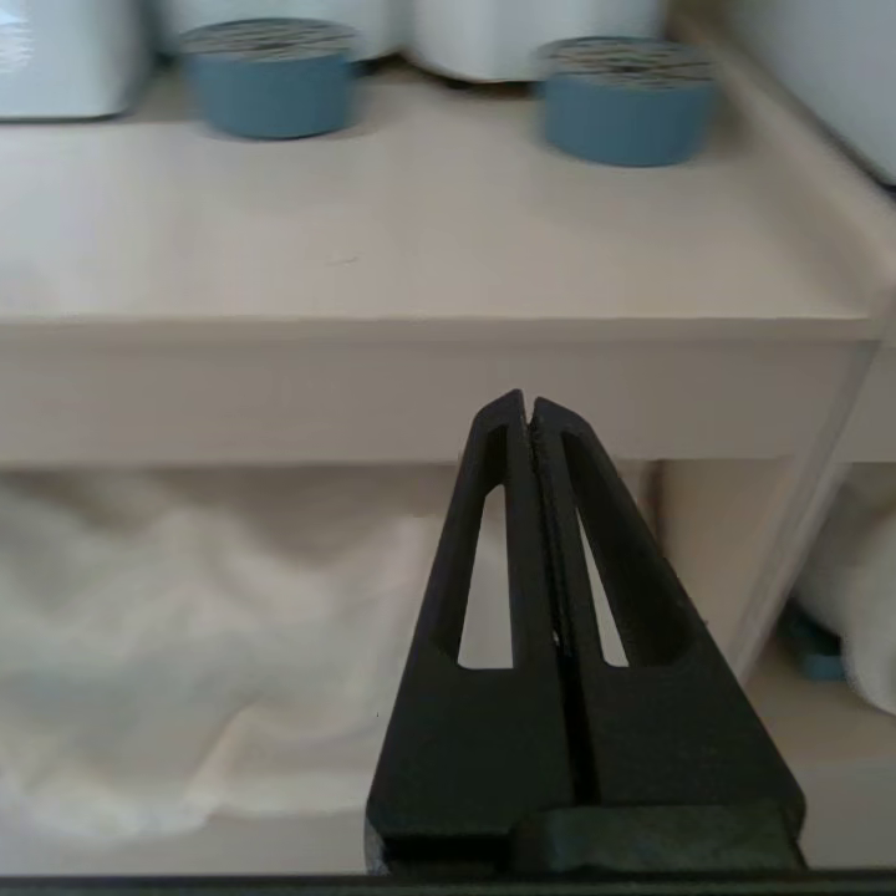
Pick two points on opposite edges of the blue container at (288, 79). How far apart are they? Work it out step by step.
Actual span ≈ 11.0 cm
Edge pixels: (189, 79), (354, 79)
Span in the image = 354 - 189 = 165 px
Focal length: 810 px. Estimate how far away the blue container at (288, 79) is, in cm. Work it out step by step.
Distance = focal length × actual span / span in the image = 810 × 11.0 / 165 = 54.0 cm
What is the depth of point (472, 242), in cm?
45.5
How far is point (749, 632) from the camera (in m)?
0.595
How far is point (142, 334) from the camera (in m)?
0.396
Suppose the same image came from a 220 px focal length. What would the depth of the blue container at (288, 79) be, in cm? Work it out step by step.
Distance = focal length × actual span / span in the image = 220 × 11.0 / 165 = 14.7 cm
